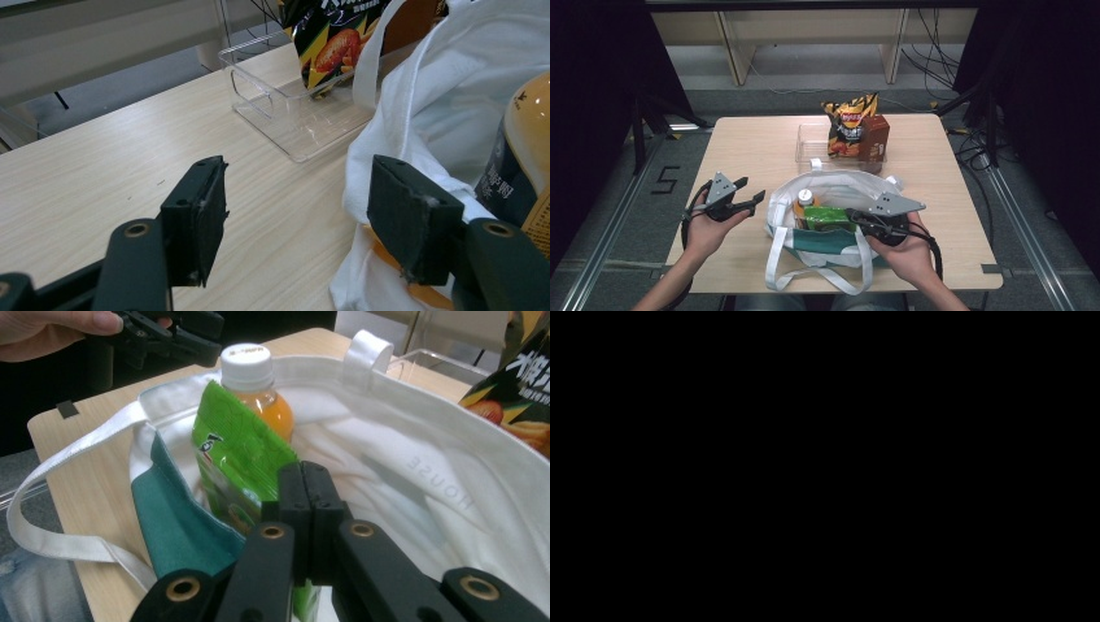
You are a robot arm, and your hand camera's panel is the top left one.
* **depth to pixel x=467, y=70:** 25 cm
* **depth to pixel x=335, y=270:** 21 cm
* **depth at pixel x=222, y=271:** 21 cm
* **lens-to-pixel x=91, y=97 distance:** 181 cm
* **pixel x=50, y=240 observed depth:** 25 cm
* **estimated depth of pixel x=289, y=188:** 27 cm
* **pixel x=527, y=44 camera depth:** 24 cm
